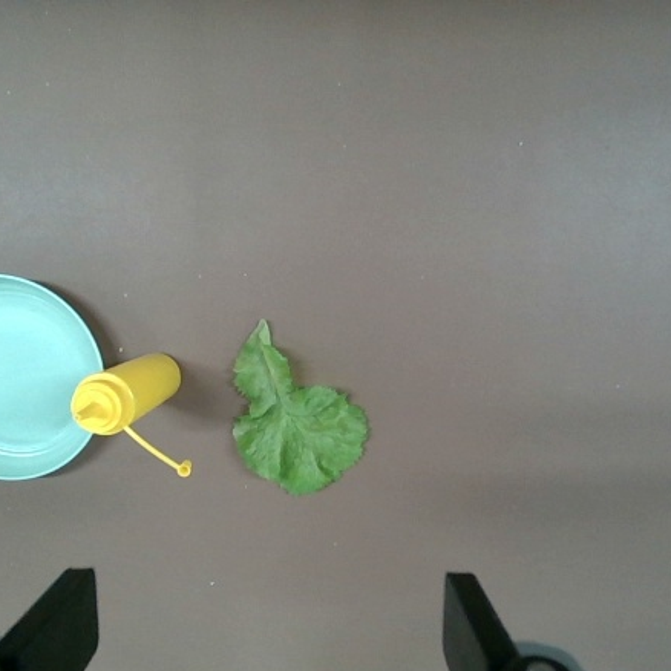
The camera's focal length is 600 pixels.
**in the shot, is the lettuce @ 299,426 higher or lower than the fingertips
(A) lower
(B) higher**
B

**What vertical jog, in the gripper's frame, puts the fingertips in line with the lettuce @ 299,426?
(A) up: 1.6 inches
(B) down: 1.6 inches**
B

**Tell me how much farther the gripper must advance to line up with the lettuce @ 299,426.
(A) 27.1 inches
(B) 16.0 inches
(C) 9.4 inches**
B

